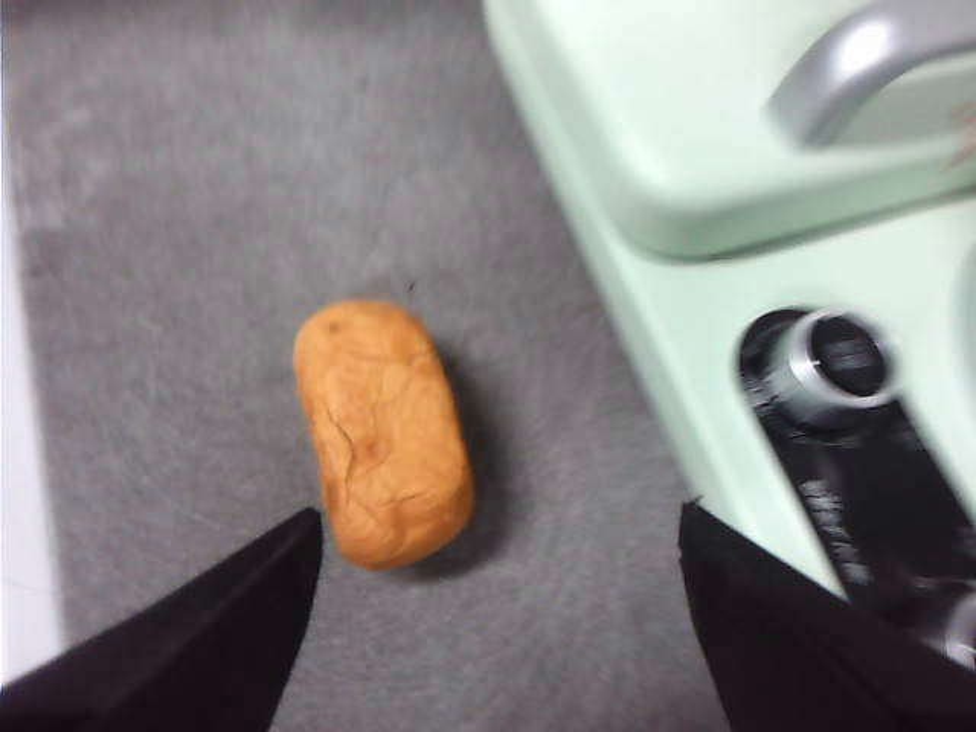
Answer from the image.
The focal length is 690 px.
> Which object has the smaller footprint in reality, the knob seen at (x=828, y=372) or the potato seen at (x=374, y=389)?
The knob.
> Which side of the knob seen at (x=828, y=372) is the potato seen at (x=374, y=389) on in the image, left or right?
Left.
